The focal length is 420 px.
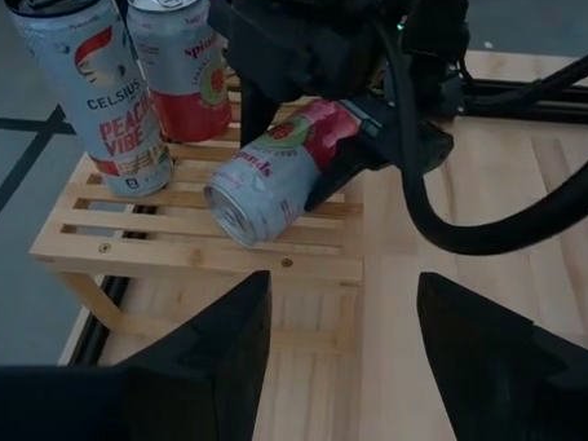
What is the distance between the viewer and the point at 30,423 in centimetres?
3.8

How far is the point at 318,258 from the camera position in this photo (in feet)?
1.03

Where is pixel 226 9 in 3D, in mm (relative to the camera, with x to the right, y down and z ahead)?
(-41, -131, 262)

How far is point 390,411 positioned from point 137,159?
0.33m

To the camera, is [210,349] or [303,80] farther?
[303,80]

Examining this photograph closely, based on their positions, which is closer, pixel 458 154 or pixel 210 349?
pixel 210 349

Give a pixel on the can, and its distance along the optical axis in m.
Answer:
[275,175], 0.285 m

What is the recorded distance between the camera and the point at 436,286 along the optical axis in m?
0.09

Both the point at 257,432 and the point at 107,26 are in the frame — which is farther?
the point at 257,432

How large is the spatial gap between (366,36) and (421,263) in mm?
340

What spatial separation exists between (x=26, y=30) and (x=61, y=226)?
157 millimetres

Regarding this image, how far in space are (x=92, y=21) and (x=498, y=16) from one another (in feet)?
9.27

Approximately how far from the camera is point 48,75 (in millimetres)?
258

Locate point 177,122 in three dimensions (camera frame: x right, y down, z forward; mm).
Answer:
(-101, -86, 370)

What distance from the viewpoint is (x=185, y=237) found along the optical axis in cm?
34.2

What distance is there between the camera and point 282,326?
45.8 centimetres

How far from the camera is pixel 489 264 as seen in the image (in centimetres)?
49.5

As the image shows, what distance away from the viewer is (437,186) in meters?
0.57
